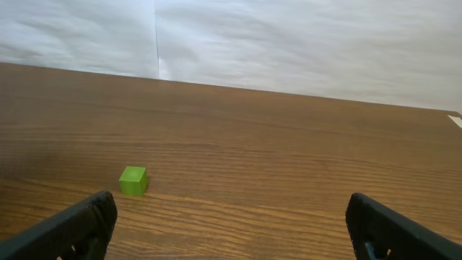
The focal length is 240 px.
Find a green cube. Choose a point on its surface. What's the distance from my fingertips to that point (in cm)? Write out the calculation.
Where the fingertips would meet: pixel (230, 205), depth: about 9.9 cm
Green cube: pixel (133, 178), depth: about 30.3 cm
Forward = object depth - fingertip depth = 30.3 - 9.9 = 20.4 cm
Right of the fingertips: about -12.4 cm
Down from the fingertips: about 2.8 cm
Distance = sqrt(forward^2 + right^2 + down^2) = sqrt(20.4^2 + (-12.4)^2 + 2.8^2) = 24.0 cm
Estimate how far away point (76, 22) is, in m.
0.573
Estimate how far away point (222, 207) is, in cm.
30.4
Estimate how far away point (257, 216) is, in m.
0.298
